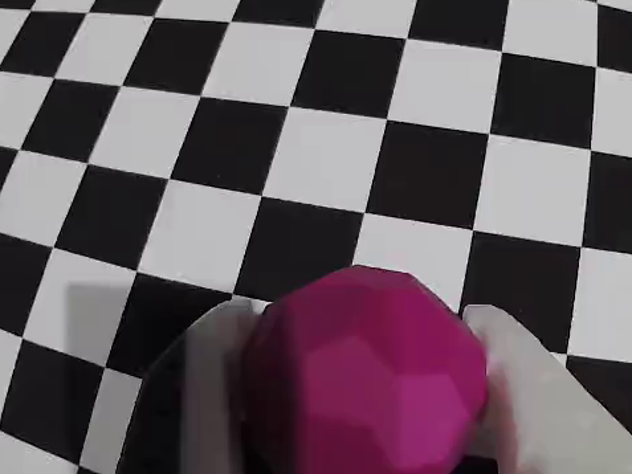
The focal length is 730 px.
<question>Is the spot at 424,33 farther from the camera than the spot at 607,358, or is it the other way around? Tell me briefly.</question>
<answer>The spot at 424,33 is the farther one.</answer>
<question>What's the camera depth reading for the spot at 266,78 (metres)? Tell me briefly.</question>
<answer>It's about 0.149 m away.</answer>
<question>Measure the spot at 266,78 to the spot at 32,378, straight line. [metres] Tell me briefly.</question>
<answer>The distance is about 0.079 m.</answer>
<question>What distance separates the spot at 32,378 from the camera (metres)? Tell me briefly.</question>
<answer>0.128 m, roughly.</answer>
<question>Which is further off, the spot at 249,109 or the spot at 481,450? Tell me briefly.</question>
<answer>Probably the spot at 249,109.</answer>
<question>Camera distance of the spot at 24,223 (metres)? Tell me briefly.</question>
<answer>Maybe 0.143 m.</answer>
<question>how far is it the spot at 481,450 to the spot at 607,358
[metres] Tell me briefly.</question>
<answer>0.027 m or so.</answer>
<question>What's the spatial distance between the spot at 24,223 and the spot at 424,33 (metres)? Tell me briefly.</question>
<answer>Looks like 0.095 m.</answer>
